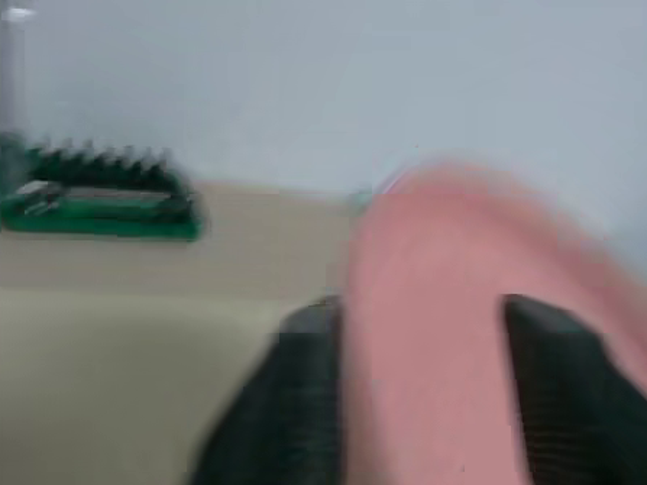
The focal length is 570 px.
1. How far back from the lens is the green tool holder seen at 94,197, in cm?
47.5
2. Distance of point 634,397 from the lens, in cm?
6.7
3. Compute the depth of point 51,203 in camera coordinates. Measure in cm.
45.1
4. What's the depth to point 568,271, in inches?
9.0
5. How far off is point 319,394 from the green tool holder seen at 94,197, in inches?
17.6
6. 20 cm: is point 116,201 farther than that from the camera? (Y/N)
Y
